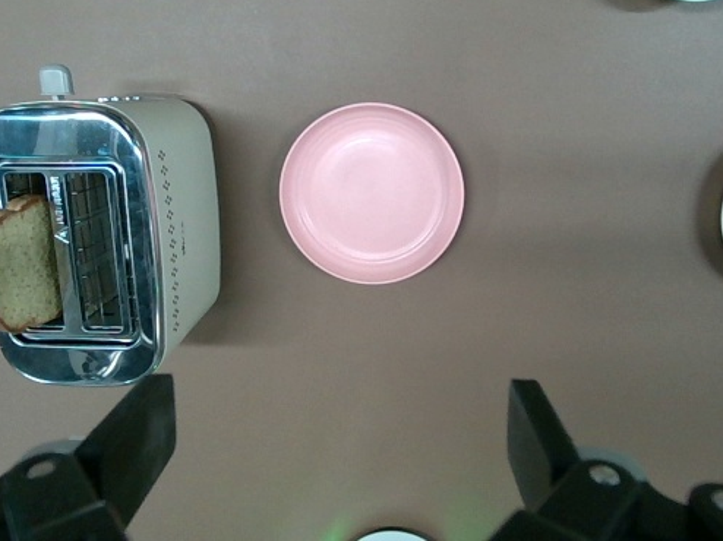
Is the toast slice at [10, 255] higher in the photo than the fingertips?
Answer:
yes
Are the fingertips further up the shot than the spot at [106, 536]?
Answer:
yes
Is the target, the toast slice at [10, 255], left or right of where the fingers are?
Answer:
left
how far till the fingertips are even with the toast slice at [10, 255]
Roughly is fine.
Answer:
11 inches
